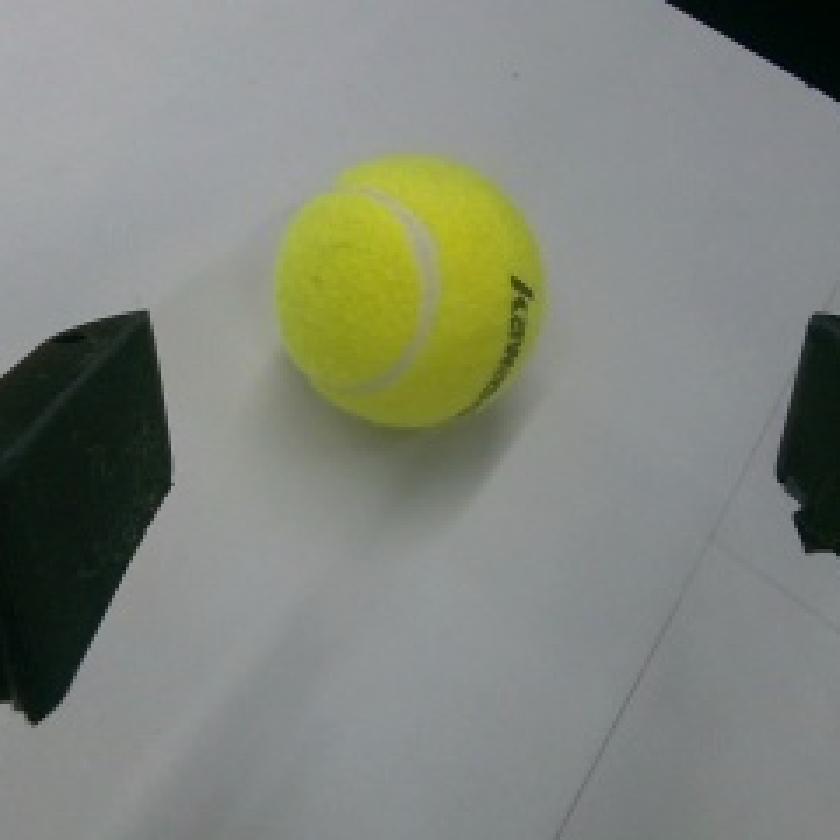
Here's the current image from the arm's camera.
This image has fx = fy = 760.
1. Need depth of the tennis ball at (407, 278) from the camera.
159 mm.
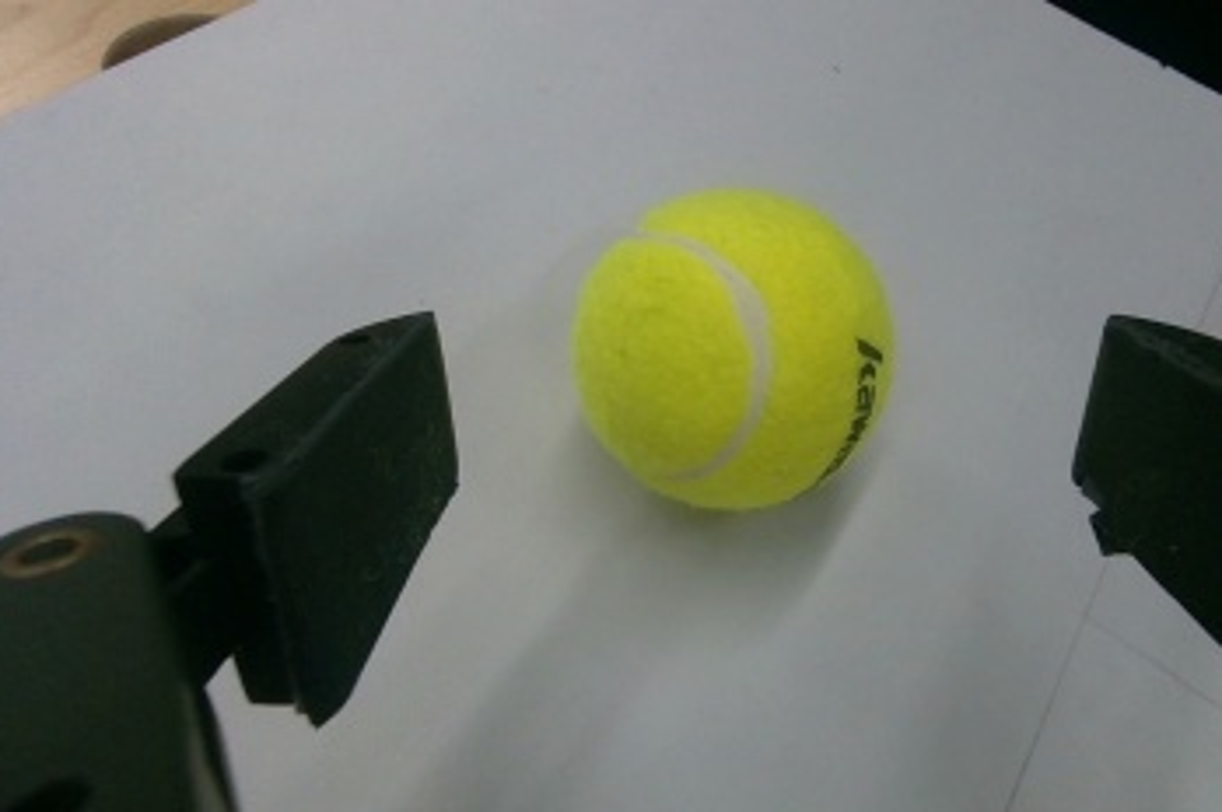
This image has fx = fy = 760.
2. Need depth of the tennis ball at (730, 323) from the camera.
131 mm.
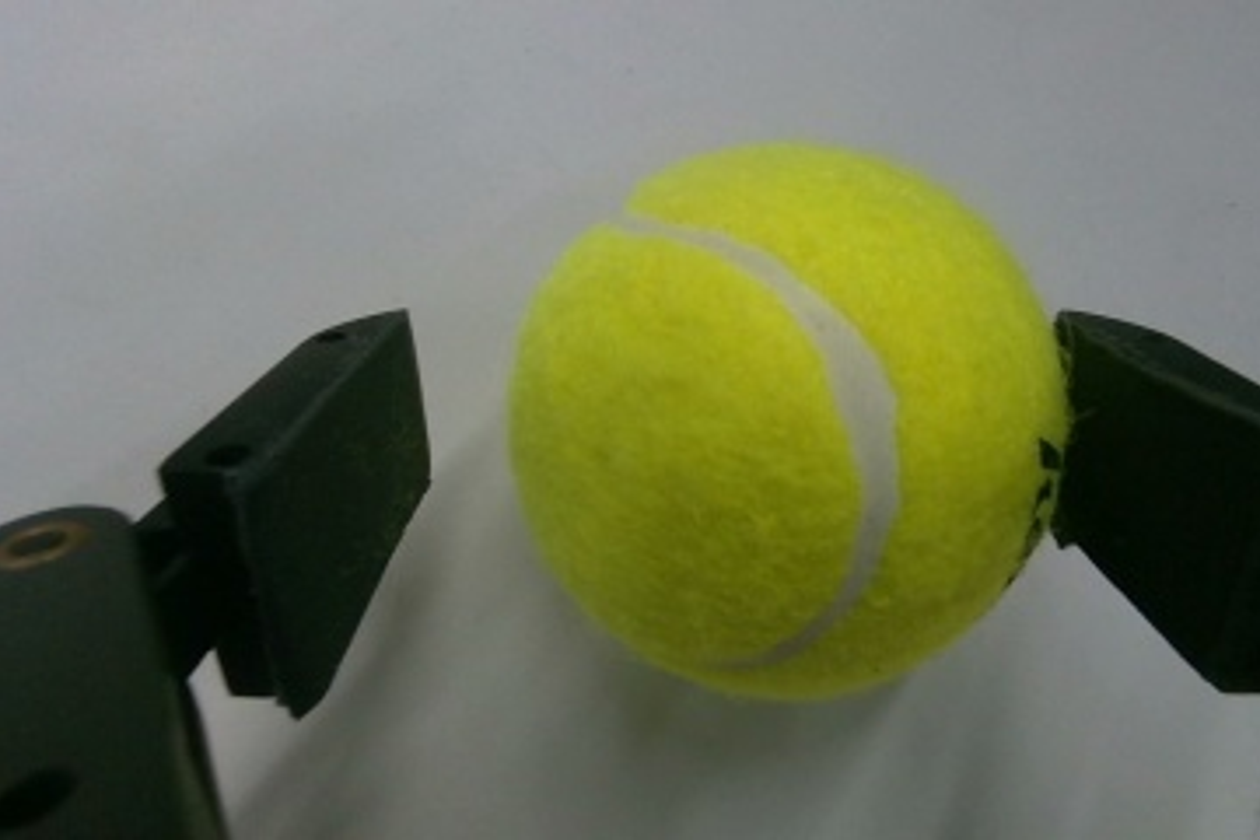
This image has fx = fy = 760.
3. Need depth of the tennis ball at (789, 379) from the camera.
65 mm.
